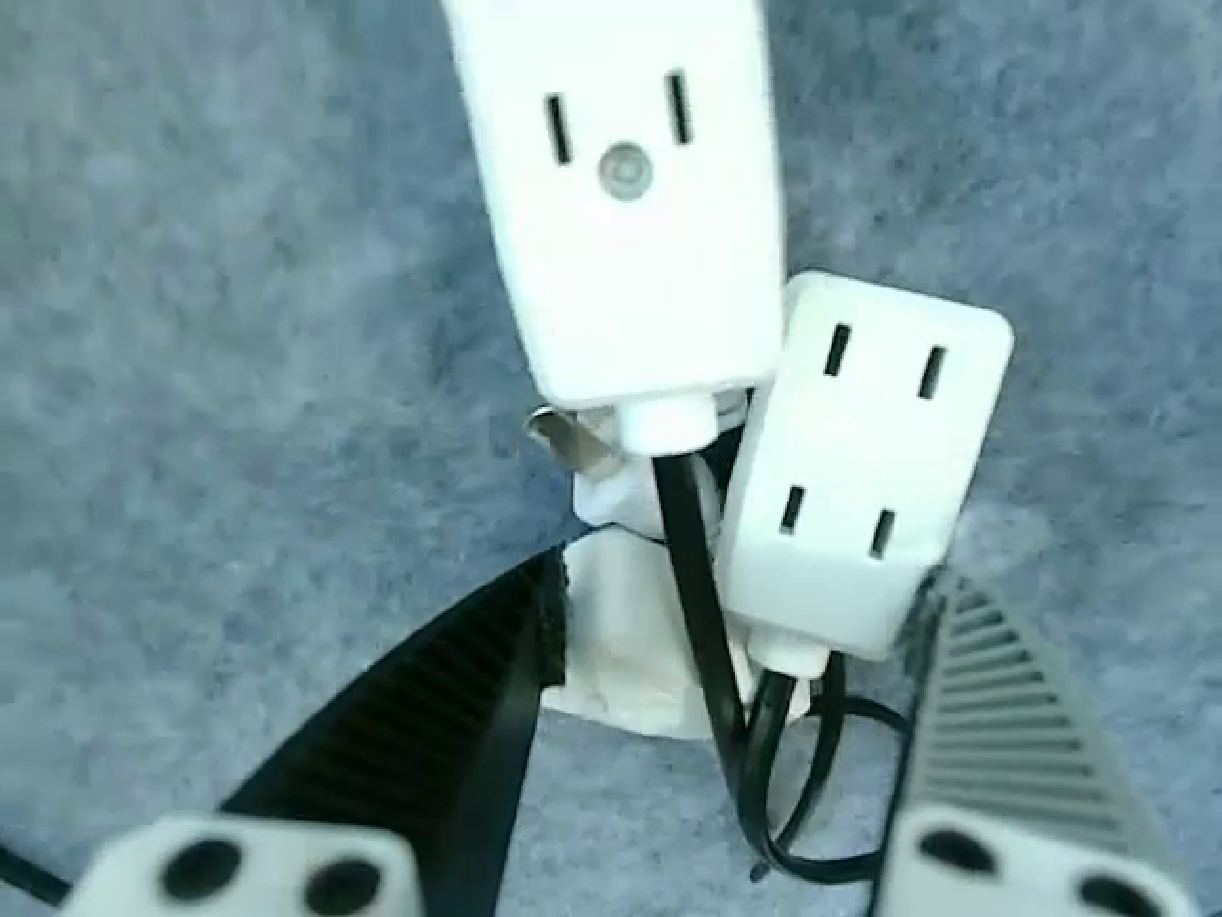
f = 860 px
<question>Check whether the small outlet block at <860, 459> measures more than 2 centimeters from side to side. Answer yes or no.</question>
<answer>yes</answer>
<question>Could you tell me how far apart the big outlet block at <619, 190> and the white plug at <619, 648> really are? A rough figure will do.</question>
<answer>~7 centimeters</answer>
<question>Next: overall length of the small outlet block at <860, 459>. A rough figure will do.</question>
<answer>~5 centimeters</answer>
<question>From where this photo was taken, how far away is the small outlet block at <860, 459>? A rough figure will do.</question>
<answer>~12 centimeters</answer>
